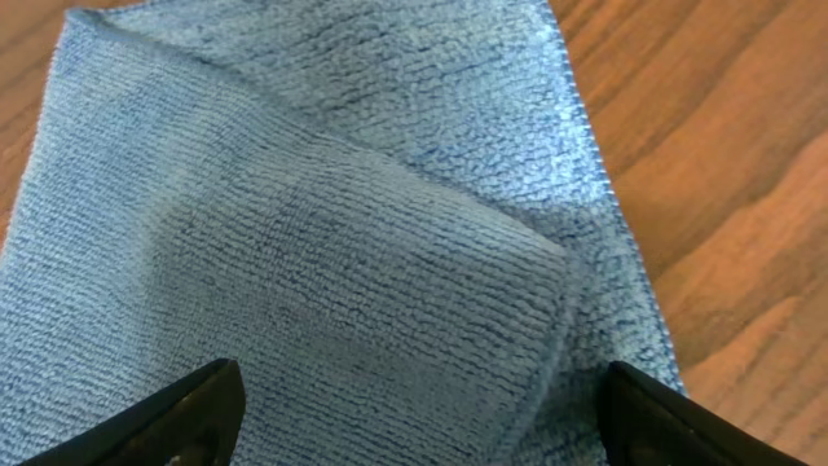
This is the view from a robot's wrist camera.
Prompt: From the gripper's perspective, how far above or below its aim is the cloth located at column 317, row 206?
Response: 32 millimetres up

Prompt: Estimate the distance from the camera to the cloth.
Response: approximately 105 millimetres

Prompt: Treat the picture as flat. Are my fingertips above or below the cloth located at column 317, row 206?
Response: below

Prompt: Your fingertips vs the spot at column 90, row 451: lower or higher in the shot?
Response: higher

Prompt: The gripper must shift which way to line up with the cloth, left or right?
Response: left

